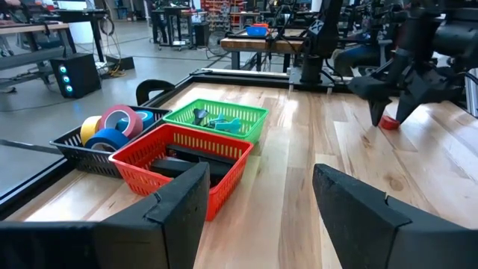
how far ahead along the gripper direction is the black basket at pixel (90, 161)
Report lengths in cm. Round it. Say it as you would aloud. twenty-one centimetres
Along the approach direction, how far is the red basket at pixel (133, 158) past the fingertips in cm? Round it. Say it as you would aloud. twenty-one centimetres
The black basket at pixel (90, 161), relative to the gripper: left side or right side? left
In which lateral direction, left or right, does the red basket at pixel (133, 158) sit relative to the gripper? left
